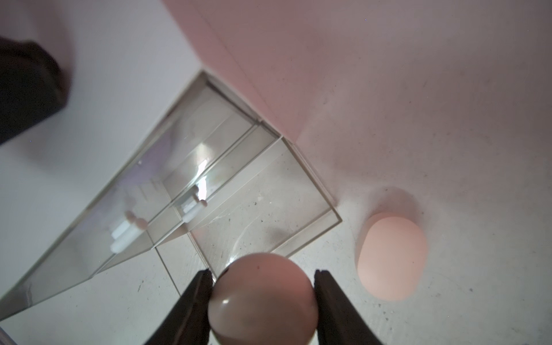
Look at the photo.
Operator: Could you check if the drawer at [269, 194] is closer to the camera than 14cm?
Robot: No
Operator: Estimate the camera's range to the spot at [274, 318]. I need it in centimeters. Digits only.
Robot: 7.5
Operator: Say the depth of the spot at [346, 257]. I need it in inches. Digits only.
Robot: 6.9
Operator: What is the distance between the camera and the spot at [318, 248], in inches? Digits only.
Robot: 7.1
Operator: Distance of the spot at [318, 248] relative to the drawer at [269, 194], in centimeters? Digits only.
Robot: 6.6
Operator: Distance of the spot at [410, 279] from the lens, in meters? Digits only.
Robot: 0.140
